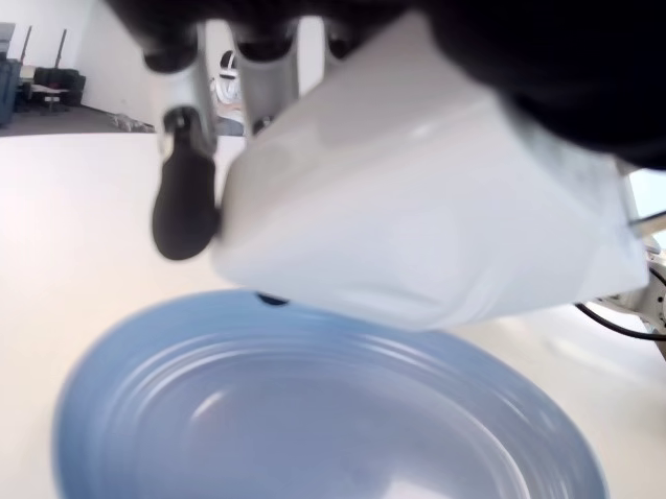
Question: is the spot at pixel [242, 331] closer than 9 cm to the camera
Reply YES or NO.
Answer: NO

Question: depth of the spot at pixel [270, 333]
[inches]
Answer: 6.8 in

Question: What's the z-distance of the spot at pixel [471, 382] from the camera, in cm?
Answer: 16.8 cm

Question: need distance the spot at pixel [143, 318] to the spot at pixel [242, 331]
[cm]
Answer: 4.1 cm

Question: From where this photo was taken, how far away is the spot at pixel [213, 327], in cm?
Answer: 16.1 cm

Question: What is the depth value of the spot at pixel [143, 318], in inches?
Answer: 5.6 in

